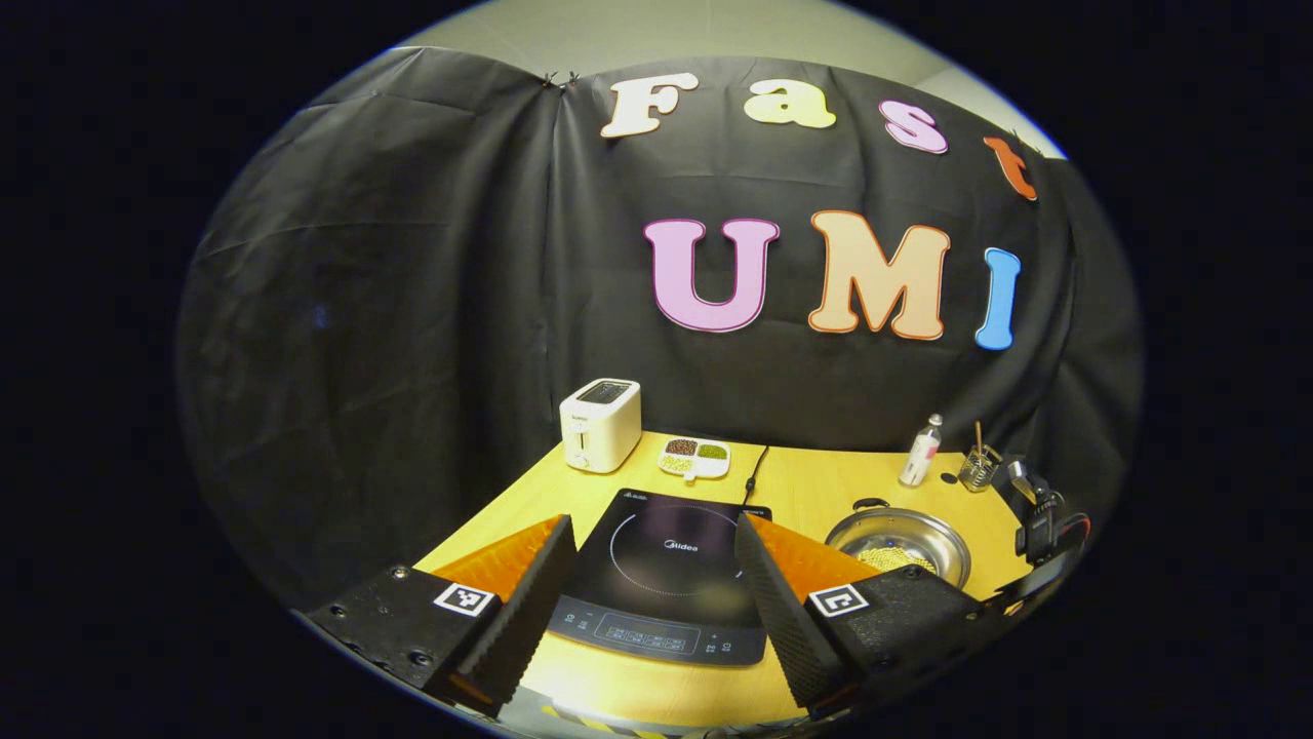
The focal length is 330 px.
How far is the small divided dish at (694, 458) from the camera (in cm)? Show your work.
Physical size ≈ 16.0 cm
Edge pixels: (659, 459), (729, 459)
Apparent size = 729 - 659 = 70 px
Distance = focal length · physical size / apparent size = 330 · 16.0 / 70 = 75.4 cm
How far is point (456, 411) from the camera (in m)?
0.653
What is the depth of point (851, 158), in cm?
50.2
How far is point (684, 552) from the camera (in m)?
0.390
